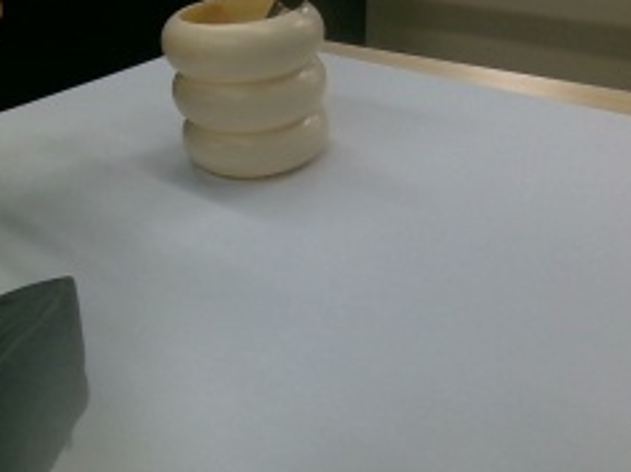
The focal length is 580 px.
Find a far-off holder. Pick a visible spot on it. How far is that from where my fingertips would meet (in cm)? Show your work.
Where the fingertips would meet: at (355, 292), depth ≈ 11.2 cm
Far-off holder: at (247, 94), depth ≈ 34.5 cm
Ahead = object depth − fingertip depth = 34.5 − 11.2 = 23.3 cm
Right of the fingertips ≈ -4.6 cm
Down from the fingertips ≈ -10.5 cm
Straight-line distance = √(ahead² + right² + down²) = √(23.3² + (-4.6)² + (-10.5)²) = 26.0 cm
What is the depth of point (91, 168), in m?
0.420
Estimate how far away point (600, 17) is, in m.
1.358
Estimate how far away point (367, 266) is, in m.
0.295
